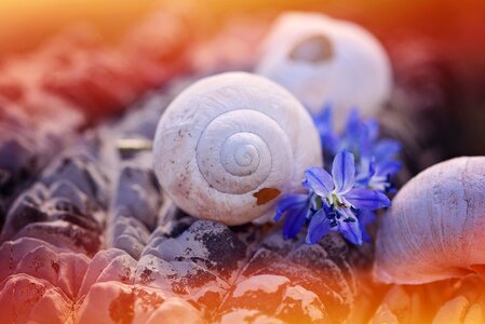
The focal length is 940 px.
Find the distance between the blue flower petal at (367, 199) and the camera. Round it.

23 centimeters.

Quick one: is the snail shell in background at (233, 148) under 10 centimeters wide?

Yep.

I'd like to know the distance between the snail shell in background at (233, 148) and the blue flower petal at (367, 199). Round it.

4 centimeters.

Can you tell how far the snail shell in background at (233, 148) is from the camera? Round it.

22 centimeters.

